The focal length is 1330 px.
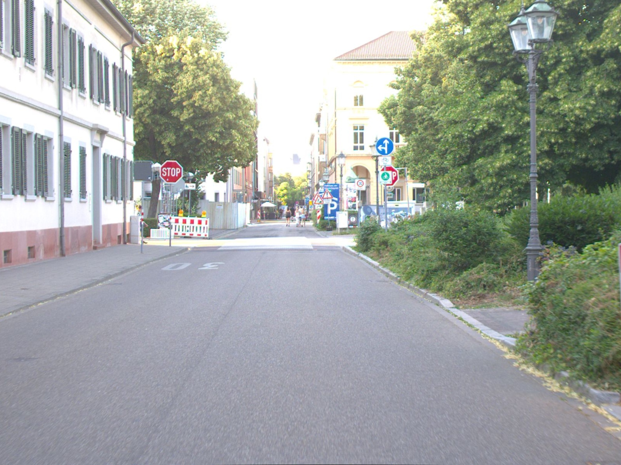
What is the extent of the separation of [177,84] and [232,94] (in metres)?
6.59

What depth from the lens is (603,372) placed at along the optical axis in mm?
10677

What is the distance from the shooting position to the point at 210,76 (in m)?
68.9

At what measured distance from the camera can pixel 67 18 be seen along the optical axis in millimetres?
37719

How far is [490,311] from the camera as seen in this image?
19.2 meters

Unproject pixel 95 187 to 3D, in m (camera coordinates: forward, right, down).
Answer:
(42.43, -6.86, -1.44)

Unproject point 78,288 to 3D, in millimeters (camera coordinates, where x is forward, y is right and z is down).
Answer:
(25690, -4474, 1064)

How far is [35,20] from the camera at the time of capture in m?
33.2

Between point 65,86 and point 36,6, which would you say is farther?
point 65,86

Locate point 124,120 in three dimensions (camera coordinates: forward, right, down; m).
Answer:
(49.18, -6.87, -4.12)

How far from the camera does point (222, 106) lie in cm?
6821

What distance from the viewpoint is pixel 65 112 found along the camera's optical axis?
36.8 meters

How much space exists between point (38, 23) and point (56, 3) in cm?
256

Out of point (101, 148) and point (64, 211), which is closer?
point (64, 211)

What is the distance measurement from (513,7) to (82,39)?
1389 cm

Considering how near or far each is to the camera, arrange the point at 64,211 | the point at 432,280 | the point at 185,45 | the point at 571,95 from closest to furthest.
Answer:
the point at 432,280 < the point at 64,211 < the point at 571,95 < the point at 185,45

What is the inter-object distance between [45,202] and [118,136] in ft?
41.7

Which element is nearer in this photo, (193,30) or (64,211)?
(64,211)

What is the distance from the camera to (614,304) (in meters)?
11.1

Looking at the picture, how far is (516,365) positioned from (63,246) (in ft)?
83.2

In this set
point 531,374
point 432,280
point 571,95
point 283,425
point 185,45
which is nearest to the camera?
point 283,425

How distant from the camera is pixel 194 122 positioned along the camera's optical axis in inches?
2759

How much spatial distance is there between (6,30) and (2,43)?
1.73ft
